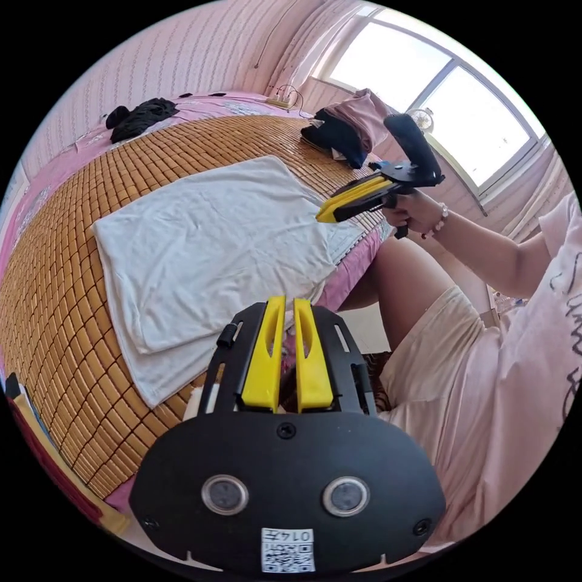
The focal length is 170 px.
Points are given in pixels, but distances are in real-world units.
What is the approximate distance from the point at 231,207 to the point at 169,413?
1.042ft

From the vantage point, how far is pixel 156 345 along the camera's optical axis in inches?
6.13

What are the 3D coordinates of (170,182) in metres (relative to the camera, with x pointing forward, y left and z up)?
(0.243, 0.250, 0.231)

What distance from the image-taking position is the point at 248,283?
22.4cm

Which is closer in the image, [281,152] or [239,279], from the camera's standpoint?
[239,279]

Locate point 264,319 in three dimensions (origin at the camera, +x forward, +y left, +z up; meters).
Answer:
(0.097, 0.017, -0.013)

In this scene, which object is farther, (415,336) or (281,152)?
(281,152)

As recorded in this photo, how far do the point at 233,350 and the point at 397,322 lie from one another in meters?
0.339

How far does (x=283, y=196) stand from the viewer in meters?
0.315

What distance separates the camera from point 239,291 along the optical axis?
0.708 feet

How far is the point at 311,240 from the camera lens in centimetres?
29.3

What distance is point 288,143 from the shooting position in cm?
45.2

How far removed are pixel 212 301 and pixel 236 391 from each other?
0.161 meters

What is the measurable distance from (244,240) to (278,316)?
18.5 cm

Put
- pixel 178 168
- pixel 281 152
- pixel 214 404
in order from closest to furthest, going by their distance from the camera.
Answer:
1. pixel 214 404
2. pixel 178 168
3. pixel 281 152

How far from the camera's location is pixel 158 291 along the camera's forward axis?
0.176 meters

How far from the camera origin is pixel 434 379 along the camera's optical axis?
17.9 cm

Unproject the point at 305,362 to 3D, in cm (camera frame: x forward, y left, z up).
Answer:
(7.6, -0.6, -3.0)

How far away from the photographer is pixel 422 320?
245 millimetres

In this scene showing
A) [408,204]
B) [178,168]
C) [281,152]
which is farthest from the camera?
[281,152]

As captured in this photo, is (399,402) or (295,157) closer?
(399,402)

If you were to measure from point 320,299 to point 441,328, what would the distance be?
21.2 cm

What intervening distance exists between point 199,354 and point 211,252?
0.138m
